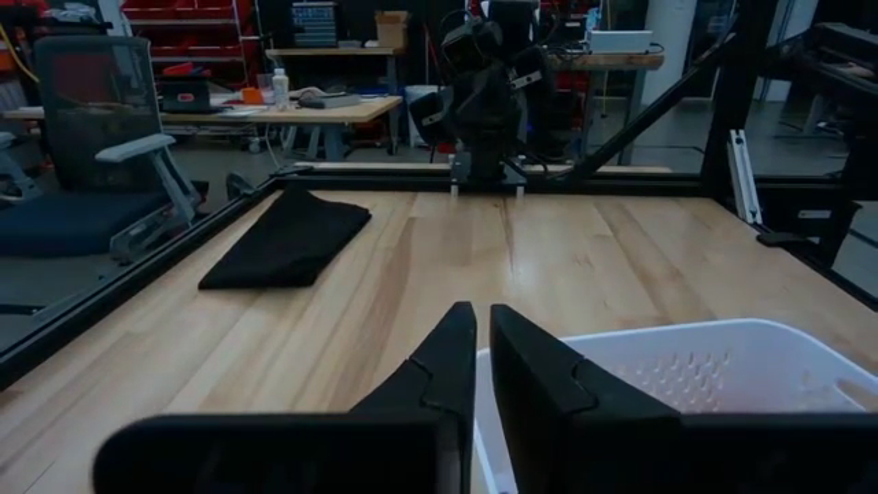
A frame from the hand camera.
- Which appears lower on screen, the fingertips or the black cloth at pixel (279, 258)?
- the fingertips
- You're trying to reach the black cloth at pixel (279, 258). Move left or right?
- left
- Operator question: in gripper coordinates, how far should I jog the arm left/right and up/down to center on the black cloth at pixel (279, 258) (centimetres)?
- left 19.5 centimetres, then down 12.3 centimetres
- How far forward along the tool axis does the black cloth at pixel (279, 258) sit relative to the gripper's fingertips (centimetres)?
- 37.0 centimetres
